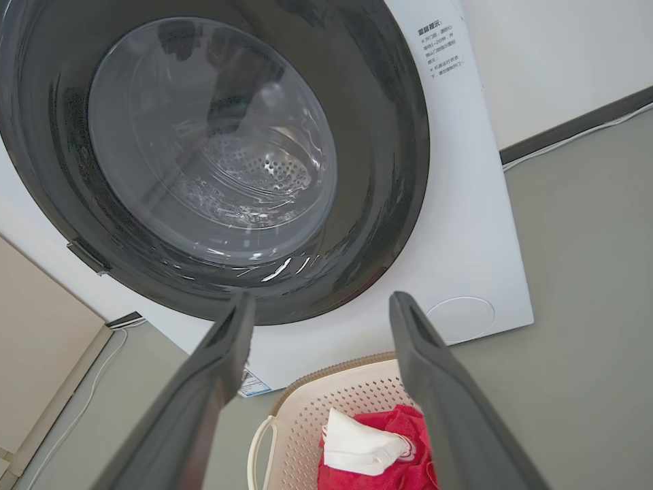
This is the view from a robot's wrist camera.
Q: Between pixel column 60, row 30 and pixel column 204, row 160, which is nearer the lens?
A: Pixel column 60, row 30
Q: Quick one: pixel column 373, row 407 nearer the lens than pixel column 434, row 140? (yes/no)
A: No
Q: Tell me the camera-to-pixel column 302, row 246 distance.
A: 472 mm
